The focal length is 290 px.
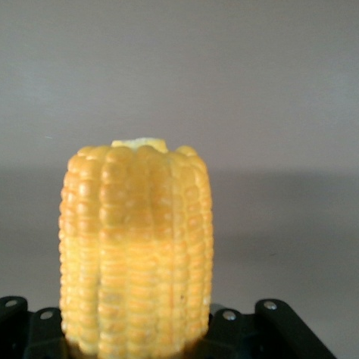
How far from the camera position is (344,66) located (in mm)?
296

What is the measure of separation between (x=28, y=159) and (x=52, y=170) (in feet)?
0.096

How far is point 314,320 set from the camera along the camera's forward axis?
0.342 meters

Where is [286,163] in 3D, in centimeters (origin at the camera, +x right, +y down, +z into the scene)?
(11.2, -1.7, 31.2)

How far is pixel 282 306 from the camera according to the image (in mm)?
105

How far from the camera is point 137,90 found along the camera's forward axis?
11.91 inches

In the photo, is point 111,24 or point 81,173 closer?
point 81,173

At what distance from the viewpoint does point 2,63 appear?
0.300 m

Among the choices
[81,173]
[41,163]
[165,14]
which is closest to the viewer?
[81,173]

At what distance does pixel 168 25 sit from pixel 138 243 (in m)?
0.268

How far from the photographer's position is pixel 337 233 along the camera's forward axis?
0.324 meters

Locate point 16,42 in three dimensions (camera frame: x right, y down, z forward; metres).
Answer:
(-0.169, -0.142, 0.297)

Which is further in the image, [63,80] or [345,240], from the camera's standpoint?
[345,240]

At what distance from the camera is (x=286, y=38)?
29.2 cm

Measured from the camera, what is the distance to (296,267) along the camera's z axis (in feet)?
1.084

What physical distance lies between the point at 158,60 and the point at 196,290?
257 millimetres

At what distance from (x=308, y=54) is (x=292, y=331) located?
282 millimetres
